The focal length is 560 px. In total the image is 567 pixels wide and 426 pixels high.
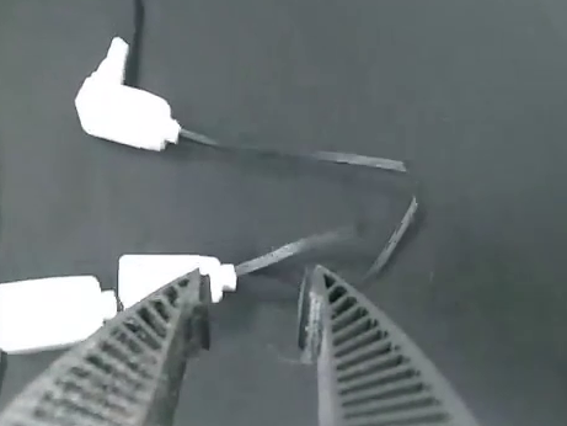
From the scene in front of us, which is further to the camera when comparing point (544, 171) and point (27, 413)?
point (544, 171)

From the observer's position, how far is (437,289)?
298 millimetres

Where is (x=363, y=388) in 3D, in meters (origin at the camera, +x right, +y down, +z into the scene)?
(0.013, 0.029, 0.095)

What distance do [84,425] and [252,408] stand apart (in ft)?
0.66

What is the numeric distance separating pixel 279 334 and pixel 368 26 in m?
0.19

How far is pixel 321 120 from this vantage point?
0.32m

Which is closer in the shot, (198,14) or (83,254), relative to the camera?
(83,254)

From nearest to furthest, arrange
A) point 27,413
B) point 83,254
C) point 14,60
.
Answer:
1. point 27,413
2. point 83,254
3. point 14,60

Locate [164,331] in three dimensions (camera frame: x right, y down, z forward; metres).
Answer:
(-0.023, 0.023, 0.108)

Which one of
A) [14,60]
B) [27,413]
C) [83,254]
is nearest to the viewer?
[27,413]

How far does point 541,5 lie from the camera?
358 mm

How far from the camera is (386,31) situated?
34.6 cm

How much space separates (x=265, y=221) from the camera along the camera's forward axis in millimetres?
303

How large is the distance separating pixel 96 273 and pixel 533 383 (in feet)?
0.74

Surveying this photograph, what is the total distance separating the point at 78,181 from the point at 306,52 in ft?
0.51

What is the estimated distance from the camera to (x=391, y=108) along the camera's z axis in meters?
0.33

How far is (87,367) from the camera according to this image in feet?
0.31

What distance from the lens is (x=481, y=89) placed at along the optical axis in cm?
33.6

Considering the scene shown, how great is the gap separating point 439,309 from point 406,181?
7.1cm

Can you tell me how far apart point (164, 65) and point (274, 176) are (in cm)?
9.6

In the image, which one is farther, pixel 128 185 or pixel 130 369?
pixel 128 185

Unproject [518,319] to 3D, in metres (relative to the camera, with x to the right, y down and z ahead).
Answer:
(0.120, 0.054, 0.296)

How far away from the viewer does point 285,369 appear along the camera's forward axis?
0.28 meters
